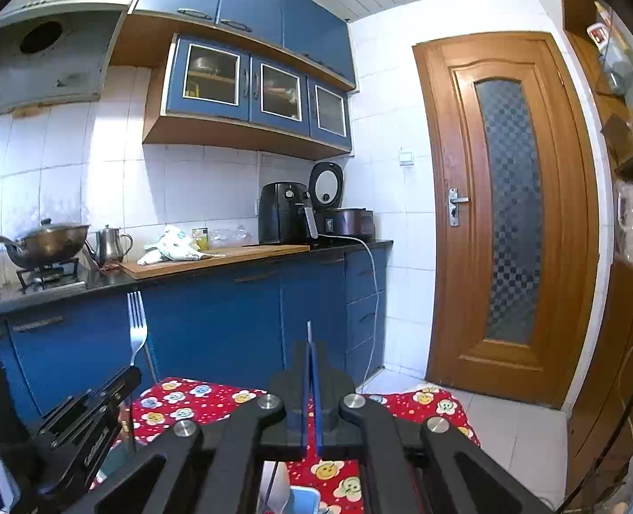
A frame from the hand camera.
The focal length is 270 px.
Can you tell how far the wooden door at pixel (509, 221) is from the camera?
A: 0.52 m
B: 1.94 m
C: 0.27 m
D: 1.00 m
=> D: 1.00 m
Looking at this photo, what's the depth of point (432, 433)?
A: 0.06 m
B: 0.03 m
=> A: 0.06 m
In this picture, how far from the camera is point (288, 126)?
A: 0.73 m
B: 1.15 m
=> B: 1.15 m
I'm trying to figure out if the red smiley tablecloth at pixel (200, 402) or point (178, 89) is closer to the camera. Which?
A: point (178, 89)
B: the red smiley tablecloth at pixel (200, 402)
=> B: the red smiley tablecloth at pixel (200, 402)
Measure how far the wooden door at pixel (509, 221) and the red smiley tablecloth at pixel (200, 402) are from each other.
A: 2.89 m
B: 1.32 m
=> B: 1.32 m
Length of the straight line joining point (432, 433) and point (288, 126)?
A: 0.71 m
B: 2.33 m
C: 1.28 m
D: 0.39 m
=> C: 1.28 m
